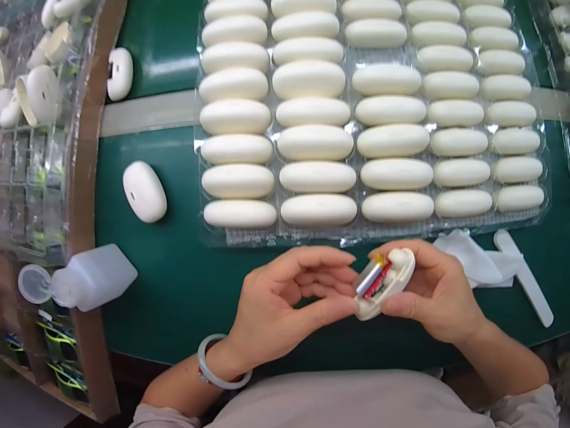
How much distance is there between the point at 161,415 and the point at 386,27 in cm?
48.7

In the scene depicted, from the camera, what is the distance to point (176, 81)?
32.9cm

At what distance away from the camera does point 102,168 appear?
0.34m

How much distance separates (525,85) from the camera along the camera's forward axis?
0.25 metres

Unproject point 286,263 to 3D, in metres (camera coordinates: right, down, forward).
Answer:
(0.001, 0.036, 0.228)

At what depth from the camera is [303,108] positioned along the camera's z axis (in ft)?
0.89

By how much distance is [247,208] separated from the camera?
283 mm

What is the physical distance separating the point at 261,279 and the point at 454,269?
15.9 cm

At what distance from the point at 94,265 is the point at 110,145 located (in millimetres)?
155

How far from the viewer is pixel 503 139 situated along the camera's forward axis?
25.8cm

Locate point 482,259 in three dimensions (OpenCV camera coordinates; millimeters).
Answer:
(214, 54, 286)

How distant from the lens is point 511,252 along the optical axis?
0.918ft

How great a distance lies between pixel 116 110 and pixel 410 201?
1.167ft

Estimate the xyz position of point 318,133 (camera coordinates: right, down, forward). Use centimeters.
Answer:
(3.0, -7.1, 26.9)

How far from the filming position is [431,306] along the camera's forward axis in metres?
0.22

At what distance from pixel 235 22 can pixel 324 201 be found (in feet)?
0.68

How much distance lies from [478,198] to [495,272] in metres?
0.09

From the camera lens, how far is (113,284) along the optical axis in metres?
0.30
